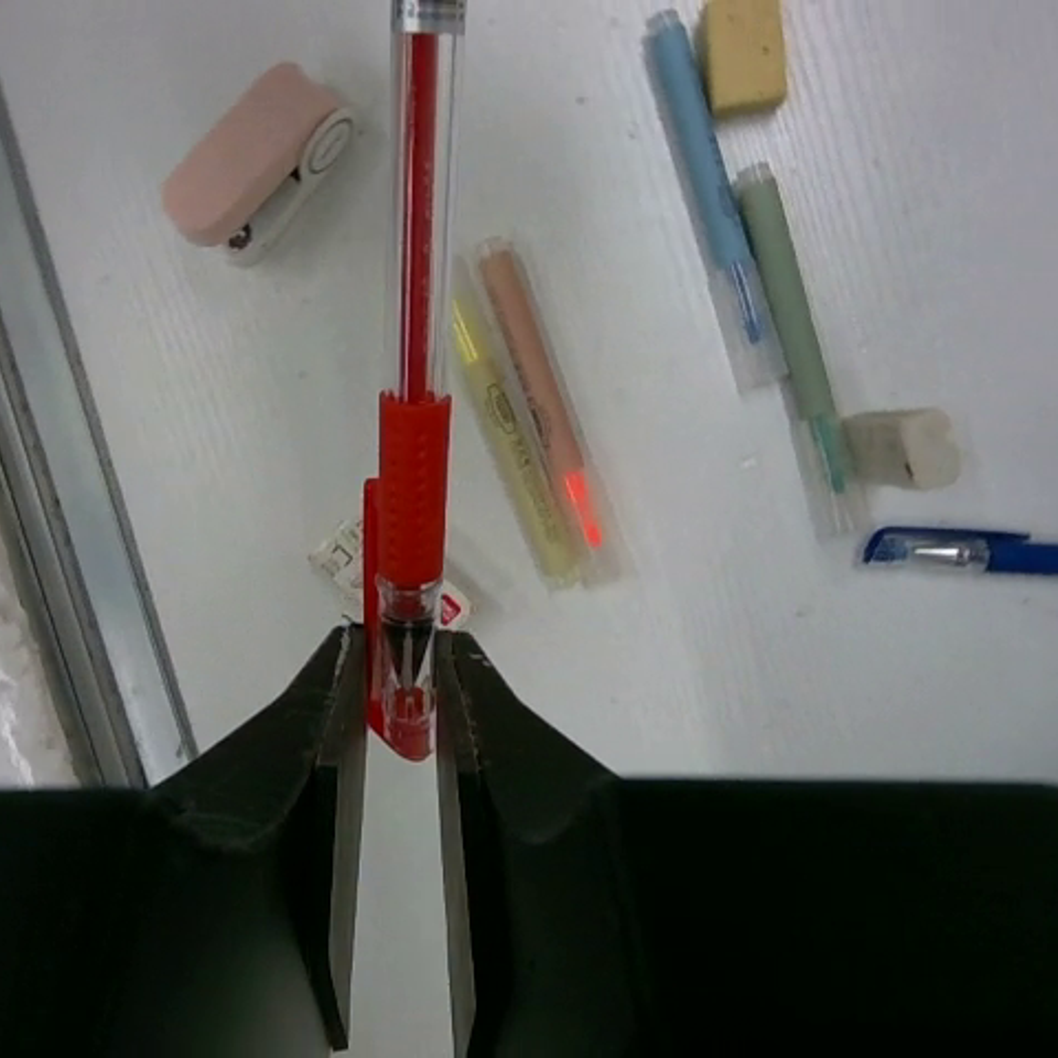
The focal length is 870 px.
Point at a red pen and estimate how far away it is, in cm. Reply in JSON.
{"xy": [417, 331], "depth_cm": 11.6}
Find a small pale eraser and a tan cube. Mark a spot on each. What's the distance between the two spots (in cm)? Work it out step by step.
Small pale eraser: pixel (904, 448), depth ≈ 22.8 cm
Tan cube: pixel (741, 49), depth ≈ 25.9 cm
Offset across the image ≈ 12.7 cm
Depth offset = 25.9 - 22.8 = 3.1 cm
Distance = sqrt(offset across the image^2 + depth offset^2) = sqrt(12.7^2 + 3.1^2) = 13.1 cm
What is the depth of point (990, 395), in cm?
26.9
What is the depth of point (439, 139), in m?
0.10
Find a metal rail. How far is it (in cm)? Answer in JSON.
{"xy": [12, 419], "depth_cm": 32.7}
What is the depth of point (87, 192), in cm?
31.0
